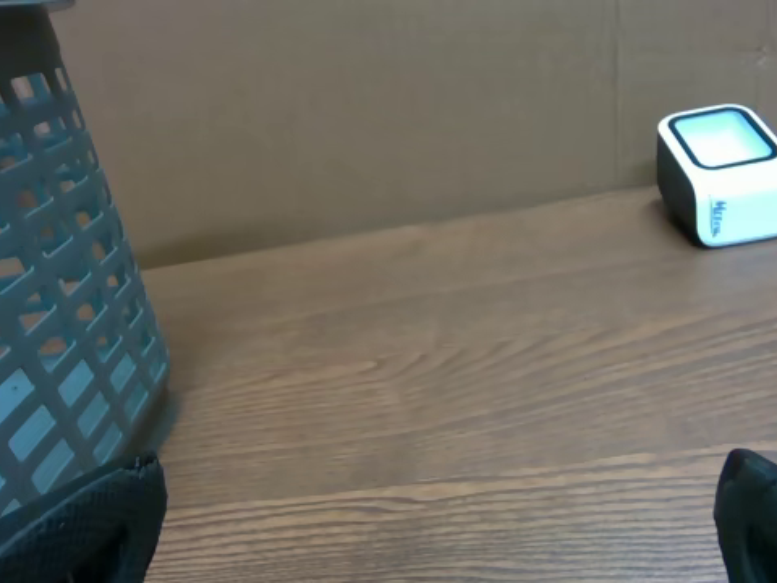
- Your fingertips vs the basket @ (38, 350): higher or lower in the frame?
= lower
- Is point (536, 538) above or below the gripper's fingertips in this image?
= below
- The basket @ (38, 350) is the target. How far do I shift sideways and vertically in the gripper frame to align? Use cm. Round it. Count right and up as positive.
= -19, -6
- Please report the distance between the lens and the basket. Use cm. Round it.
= 25
